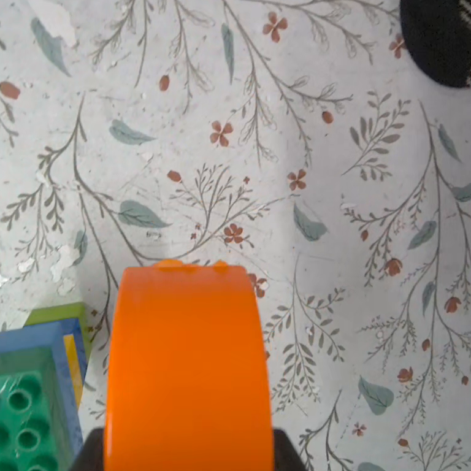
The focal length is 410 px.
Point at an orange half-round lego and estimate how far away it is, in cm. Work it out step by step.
Location: (189, 428)
Endpoints: (107, 413), (270, 409)
Size in pixels = √((270 − 107)² + (413 − 409)²) = 163 px
Real size ≈ 3.0 cm
Depth = focal length × real size / size in pixels = 410 × 3.0 / 163 = 7.5 cm
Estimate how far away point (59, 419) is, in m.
0.171
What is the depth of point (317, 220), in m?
0.263
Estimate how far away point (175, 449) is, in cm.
7.4
